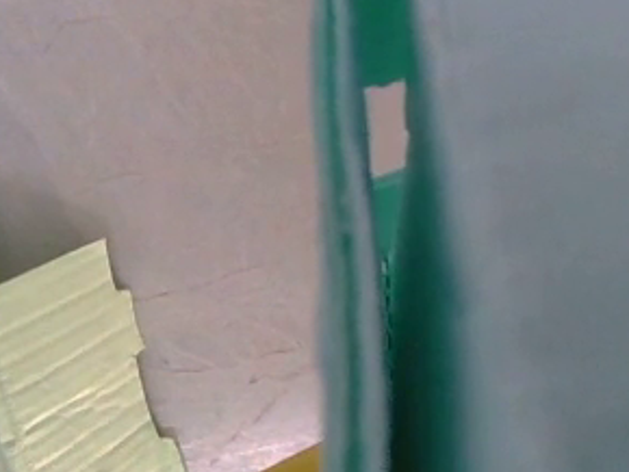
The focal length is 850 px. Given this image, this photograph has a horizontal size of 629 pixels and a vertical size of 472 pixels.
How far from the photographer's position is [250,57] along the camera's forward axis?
226mm

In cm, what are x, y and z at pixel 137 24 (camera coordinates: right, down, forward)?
(-4.5, -5.5, 22.3)

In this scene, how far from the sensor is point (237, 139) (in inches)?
9.12

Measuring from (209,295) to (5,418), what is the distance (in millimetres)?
59

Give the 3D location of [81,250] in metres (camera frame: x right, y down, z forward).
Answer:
(-0.060, 0.003, 0.229)

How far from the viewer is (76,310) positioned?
22.8cm

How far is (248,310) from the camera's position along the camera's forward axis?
245 millimetres

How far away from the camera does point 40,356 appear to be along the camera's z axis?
22.1 centimetres

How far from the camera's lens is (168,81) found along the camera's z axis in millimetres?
227

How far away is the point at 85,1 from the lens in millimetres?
222

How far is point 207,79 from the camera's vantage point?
0.227m

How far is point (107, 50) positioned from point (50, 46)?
14 mm

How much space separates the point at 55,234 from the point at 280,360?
71 millimetres

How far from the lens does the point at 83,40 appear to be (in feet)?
0.736

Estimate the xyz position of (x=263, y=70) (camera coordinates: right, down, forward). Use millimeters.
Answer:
(-13, -44, 226)
